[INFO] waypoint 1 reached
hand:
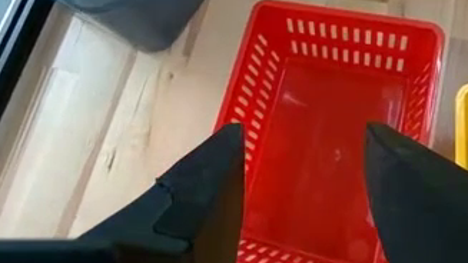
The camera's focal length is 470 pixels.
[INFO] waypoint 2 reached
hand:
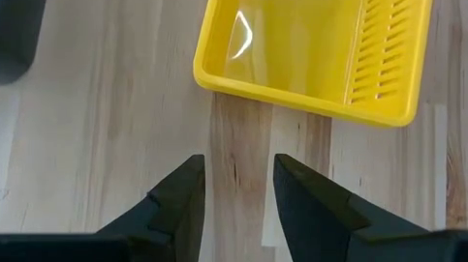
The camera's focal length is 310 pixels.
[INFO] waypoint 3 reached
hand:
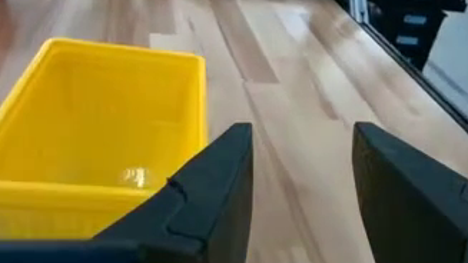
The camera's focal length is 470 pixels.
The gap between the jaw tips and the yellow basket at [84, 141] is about 26.9 cm.
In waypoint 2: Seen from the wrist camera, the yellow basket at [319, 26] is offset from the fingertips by 6.7 cm to the right.
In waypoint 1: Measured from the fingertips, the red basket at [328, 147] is 19.5 cm away.
